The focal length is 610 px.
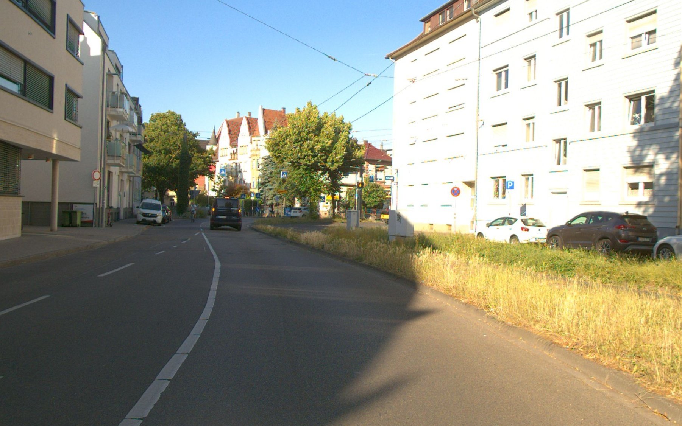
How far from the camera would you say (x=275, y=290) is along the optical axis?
1151cm

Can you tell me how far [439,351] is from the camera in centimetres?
658

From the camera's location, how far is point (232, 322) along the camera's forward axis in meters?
8.25

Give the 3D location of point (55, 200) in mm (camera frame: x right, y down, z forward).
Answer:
(-16843, -717, 36108)

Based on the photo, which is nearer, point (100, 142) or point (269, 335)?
point (269, 335)

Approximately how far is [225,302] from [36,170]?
3112 centimetres

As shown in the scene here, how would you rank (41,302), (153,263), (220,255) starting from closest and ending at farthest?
(41,302) → (153,263) → (220,255)

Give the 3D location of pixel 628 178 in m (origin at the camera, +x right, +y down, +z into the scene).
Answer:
(12.46, -1.45, 26.40)

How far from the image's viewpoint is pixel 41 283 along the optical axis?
12.6 m

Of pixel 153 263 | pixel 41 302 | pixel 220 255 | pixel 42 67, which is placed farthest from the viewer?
pixel 42 67

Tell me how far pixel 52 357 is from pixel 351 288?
237 inches

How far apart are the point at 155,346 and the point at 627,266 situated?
35.5ft

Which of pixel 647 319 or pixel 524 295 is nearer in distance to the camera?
pixel 647 319

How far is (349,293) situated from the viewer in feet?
36.0

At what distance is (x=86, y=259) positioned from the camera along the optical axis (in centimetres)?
1837

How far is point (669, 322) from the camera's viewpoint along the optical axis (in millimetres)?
7138

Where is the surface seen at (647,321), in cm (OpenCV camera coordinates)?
(365, 124, 728)

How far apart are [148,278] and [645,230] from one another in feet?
54.4

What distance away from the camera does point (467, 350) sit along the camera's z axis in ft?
21.6

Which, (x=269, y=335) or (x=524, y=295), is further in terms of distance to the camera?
(x=524, y=295)

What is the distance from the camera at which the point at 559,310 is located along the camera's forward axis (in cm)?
745

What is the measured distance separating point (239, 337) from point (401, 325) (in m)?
2.10

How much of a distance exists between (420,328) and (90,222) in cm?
3200
